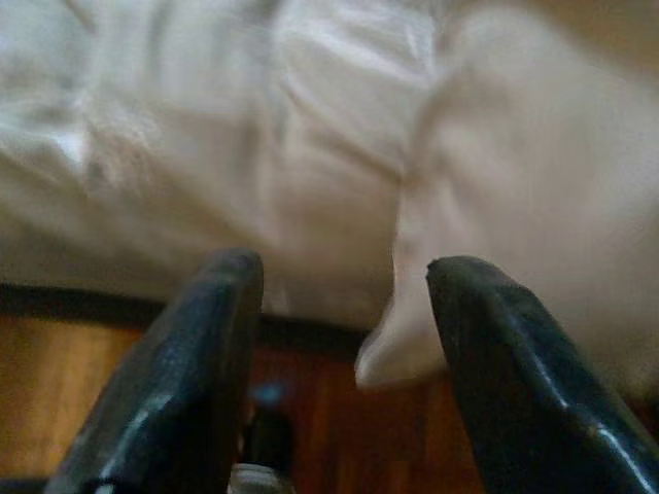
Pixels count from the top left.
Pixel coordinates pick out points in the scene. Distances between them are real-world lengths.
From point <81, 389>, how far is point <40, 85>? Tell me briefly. Around 551 mm.
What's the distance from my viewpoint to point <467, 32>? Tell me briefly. I'd say 192 mm.
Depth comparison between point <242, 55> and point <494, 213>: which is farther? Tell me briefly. I think point <242, 55>.
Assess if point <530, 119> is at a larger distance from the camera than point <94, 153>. nope
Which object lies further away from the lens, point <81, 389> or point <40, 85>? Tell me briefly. Point <81, 389>, I'd say.
